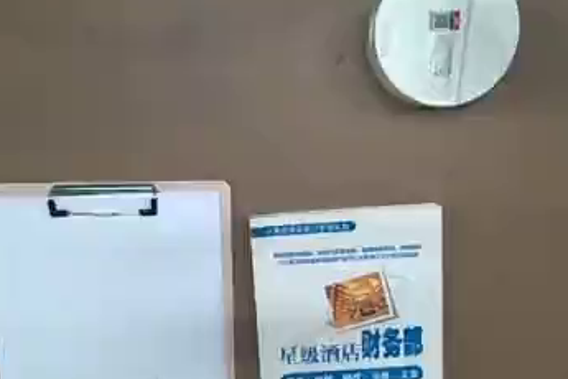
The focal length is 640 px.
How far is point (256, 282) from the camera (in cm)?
57.6
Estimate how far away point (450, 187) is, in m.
0.569
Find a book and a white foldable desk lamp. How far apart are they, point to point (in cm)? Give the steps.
Book: pixel (348, 332), depth ≈ 58.5 cm
White foldable desk lamp: pixel (445, 30), depth ≈ 51.2 cm
Offset in the image plane ≈ 26.0 cm
Depth offset = 58.5 − 51.2 = 7.3 cm
Straight-line distance = √(offset in the image plane² + depth offset²) = √(26.0² + 7.3²) = 27.0 cm
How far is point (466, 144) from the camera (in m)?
0.560
